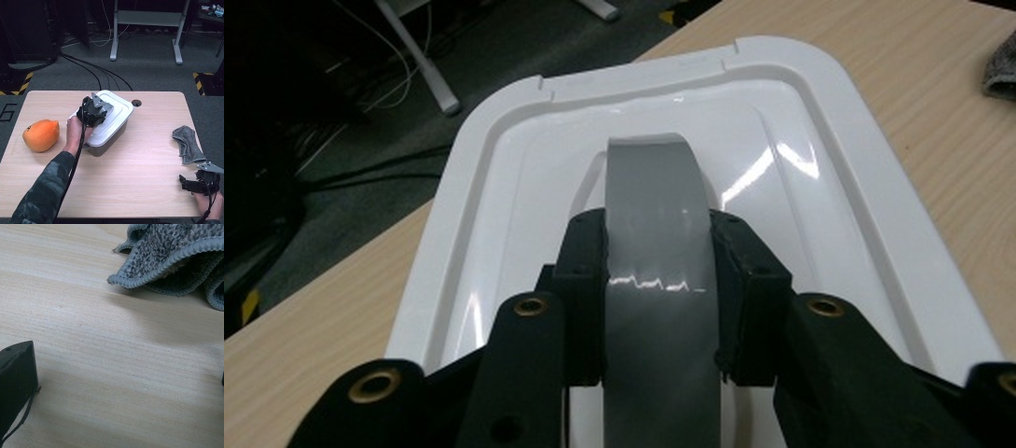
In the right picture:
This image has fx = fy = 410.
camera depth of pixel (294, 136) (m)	1.77
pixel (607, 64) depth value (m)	1.53
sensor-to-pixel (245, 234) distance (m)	1.35
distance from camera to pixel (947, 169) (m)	0.27
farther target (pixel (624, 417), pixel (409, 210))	pixel (409, 210)
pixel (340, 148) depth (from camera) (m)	1.64
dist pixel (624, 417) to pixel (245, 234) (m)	1.78
